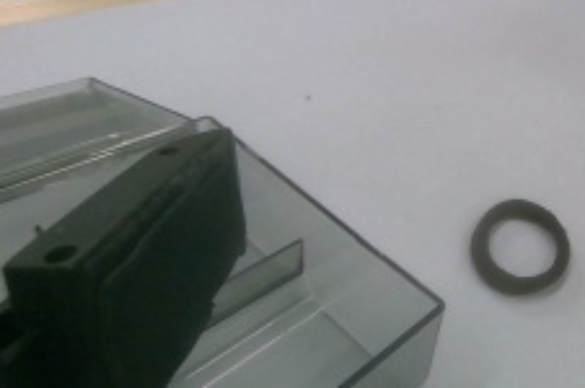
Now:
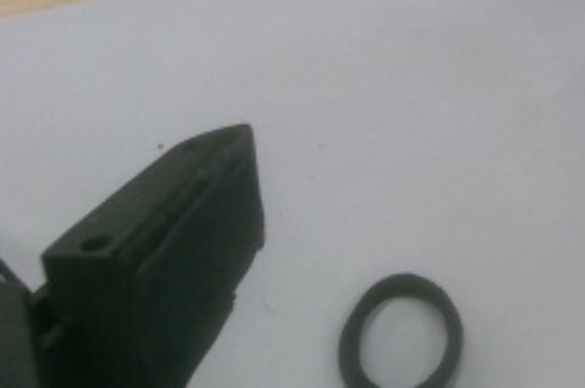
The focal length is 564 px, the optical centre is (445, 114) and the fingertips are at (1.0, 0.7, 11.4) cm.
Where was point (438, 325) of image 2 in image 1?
[549, 240]
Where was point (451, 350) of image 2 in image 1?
[561, 257]
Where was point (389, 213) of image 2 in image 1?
[501, 157]
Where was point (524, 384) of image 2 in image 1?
out of view
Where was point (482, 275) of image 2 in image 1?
[583, 209]
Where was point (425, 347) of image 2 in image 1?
[540, 253]
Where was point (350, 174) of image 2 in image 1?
[465, 127]
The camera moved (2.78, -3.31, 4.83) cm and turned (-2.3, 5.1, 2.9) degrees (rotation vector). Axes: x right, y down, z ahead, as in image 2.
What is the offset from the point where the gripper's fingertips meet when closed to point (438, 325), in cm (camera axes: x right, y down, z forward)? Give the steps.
In image 1: (549, 240)
Lens distortion: small
With the camera's turn undone = (549, 240) rotated by (2.3, -5.1, -2.9) degrees = (503, 211)
Parallax in y = 211 − 325 = -114 px
Pixels from centre = 211 − 114 = 97 px
Depth = (focal length × move down − pixels from centre × move ahead) ÷ parallax = (564 × (-3.31) − 97 × 4.83) ÷ (-114) = (-1866.84 − 468.51) ÷ (-114) = -2335.35 ÷ (-114) = 20.5 cm
Right of the camera = (x − centre x) × depth ÷ focal length = (438 − 445) × 20.5 ÷ 564 = -0.3 cm
Down from the camera = (y − centre y) × depth ÷ focal length = (325 − 114) × 20.5 ÷ 564 = 7.7 cm
Offset = (right, down, depth) − fingertips = (-0.3, 7.7, 20.5) − (1.0, 0.7, 11.4) = (-1.3, 7.0, 9.1) cm
Would closing now pinch that exact spot? no
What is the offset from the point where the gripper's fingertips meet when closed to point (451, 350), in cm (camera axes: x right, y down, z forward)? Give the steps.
In image 1: (561, 257)
Lens distortion: small
With the camera's turn undone = (561, 257) rotated by (2.3, -5.1, -2.9) degrees = (515, 227)
Parallax in y = 227 − 350 = -123 px
Pixels from centre = 227 − 114 = 113 px
Depth = (focal length × move down − pixels from centre × move ahead) ÷ parallax = (564 × (-3.31) − 113 × 4.83) ÷ (-123) = (-1866.84 − 545.79) ÷ (-123) = -2412.63 ÷ (-123) = 19.6 cm
Right of the camera = (x − centre x) × depth ÷ focal length = (451 − 445) × 19.6 ÷ 564 = 0.2 cm
Down from the camera = (y − centre y) × depth ÷ focal length = (350 − 114) × 19.6 ÷ 564 = 8.2 cm
Offset = (right, down, depth) − fingertips = (0.2, 8.2, 19.6) − (1.0, 0.7, 11.4) = (-0.8, 7.5, 8.2) cm
Would closing now pinch that exact spot? no
